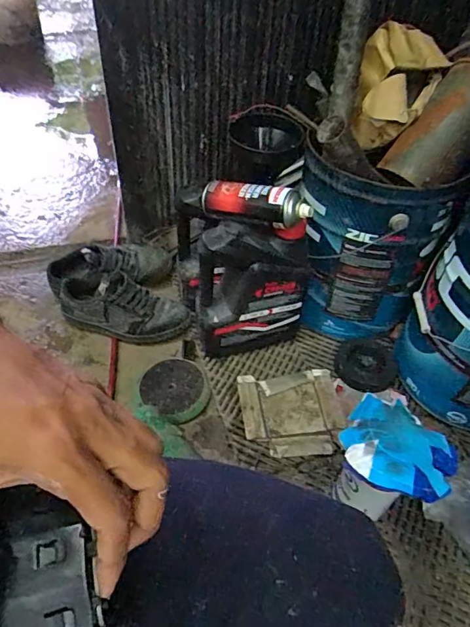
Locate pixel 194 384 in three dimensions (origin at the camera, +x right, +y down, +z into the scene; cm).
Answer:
(-7.8, 13.6, 89.0)

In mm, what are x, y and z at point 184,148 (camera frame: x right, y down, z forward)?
(-109, -359, 1007)

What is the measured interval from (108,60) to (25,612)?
90.6 cm

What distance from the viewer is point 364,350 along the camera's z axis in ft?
3.116

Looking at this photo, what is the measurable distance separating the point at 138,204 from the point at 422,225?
2.178ft

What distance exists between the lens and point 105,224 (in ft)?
4.116

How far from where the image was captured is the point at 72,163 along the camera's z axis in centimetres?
145.7

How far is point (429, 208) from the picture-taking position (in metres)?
0.737

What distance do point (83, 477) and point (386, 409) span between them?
499mm

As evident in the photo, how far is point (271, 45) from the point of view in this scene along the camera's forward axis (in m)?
0.920

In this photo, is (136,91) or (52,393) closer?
(52,393)

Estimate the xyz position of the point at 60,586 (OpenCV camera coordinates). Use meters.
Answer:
(-0.090, 0.141, 0.239)

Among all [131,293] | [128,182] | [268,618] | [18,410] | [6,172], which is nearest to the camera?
[18,410]

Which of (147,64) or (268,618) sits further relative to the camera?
(147,64)

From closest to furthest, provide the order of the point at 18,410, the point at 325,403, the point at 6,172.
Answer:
the point at 18,410 → the point at 325,403 → the point at 6,172

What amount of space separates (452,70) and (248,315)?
527mm

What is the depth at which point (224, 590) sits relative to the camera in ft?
1.190

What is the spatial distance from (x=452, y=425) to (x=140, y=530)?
74.5cm

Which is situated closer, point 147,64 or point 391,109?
point 391,109

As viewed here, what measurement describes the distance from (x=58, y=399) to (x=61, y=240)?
41.83 inches

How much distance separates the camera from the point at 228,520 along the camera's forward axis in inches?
15.39

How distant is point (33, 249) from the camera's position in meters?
1.198

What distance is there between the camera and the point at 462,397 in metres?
0.802
